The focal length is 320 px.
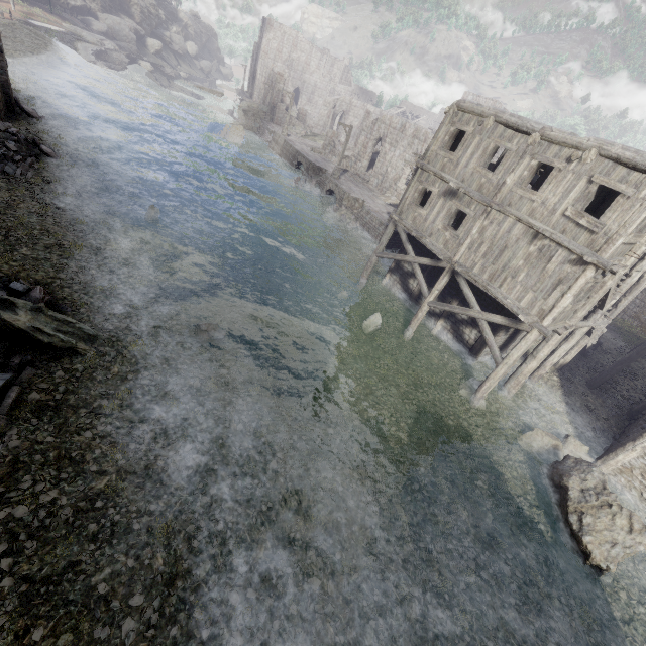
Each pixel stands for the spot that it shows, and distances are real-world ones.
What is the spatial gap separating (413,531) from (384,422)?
3.72m

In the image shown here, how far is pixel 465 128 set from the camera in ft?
47.3

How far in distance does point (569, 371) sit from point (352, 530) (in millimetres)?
15937

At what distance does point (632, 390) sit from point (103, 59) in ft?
262

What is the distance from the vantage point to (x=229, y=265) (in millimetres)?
17641

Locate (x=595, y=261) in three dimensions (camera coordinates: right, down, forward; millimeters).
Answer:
(8968, -2013, 10648)

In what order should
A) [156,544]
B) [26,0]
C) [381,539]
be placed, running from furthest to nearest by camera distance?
[26,0], [381,539], [156,544]

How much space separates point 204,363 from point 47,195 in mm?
12864

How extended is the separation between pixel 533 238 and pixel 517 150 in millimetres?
3630

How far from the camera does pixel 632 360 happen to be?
50.8ft

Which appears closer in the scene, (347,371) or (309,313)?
(347,371)

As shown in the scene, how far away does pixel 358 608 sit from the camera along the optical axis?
24.3 ft

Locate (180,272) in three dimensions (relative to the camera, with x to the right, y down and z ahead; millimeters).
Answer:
(-6906, -2465, 15617)

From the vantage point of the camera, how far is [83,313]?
10.9m

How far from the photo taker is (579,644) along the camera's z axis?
8.27 metres

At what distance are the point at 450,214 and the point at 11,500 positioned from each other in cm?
1723

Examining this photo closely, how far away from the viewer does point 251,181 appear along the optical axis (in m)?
30.2

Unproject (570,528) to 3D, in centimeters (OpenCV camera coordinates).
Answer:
(759, 629, 989)

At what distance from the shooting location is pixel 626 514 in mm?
9773

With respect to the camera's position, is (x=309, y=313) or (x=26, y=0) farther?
(x=26, y=0)

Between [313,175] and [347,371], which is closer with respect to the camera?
[347,371]

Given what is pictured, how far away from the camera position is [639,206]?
9906 millimetres

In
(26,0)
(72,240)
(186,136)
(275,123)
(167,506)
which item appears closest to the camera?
(167,506)
